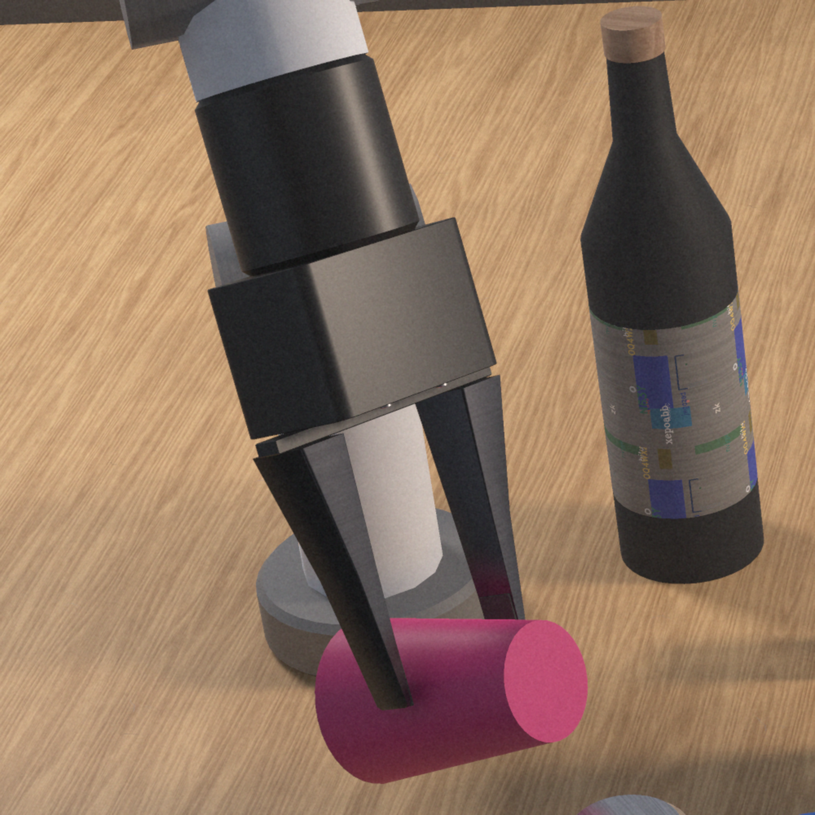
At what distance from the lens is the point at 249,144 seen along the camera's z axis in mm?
1238

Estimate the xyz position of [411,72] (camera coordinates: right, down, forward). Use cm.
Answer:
(0.3, -24.3, 229.0)

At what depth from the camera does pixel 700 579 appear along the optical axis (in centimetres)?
163.6

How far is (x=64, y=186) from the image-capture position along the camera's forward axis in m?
2.200

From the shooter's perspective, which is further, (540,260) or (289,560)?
(540,260)

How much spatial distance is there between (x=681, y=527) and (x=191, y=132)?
742 millimetres

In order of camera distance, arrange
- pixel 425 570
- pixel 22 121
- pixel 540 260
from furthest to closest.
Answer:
pixel 22 121 → pixel 540 260 → pixel 425 570

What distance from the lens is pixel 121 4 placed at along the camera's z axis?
1274 mm

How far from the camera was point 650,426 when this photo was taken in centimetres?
159.5

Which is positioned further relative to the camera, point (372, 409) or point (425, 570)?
point (425, 570)

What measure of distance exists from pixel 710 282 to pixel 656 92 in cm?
10.0

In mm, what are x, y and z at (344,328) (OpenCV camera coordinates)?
(-25, -31, 1231)

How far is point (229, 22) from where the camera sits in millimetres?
1233

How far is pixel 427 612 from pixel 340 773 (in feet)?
0.331

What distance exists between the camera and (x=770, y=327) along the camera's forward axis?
1870mm

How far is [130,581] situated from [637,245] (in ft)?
1.178

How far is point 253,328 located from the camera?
1.244 m
